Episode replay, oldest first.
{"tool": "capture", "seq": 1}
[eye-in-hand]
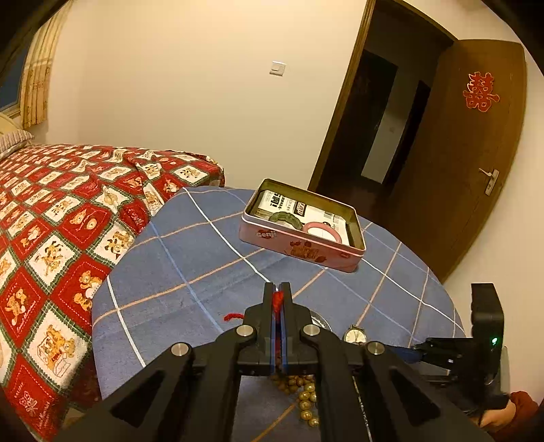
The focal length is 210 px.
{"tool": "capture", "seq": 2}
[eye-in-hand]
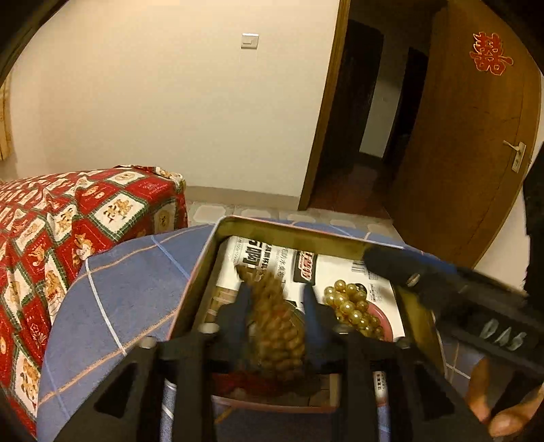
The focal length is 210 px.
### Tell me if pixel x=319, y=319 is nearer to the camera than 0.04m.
no

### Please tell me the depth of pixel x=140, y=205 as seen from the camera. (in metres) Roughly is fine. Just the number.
0.28

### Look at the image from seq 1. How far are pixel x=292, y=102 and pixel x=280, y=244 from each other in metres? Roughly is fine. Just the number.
1.25

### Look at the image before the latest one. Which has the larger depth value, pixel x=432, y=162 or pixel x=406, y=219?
pixel x=406, y=219

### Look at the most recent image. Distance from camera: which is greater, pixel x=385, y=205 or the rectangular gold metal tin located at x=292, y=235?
pixel x=385, y=205

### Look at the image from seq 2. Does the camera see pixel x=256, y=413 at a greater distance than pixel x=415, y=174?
no

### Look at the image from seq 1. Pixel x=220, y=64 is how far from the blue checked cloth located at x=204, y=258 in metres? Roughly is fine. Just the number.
1.43

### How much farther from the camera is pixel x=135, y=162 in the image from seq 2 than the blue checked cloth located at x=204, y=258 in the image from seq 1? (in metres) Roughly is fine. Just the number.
0.88

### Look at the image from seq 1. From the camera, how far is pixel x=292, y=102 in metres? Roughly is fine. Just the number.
1.19

